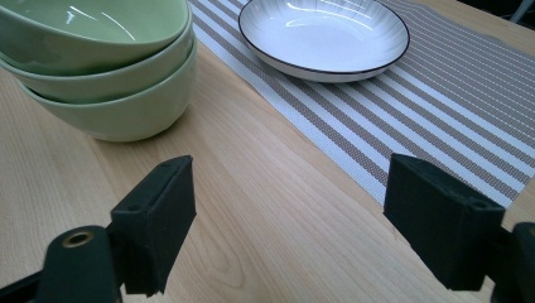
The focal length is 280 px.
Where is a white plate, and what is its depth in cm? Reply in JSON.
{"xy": [324, 34], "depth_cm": 32.9}
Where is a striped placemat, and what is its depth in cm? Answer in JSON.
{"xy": [442, 114], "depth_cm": 26.0}
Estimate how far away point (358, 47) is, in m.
0.315
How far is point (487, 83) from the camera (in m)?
0.291
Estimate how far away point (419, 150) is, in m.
0.232
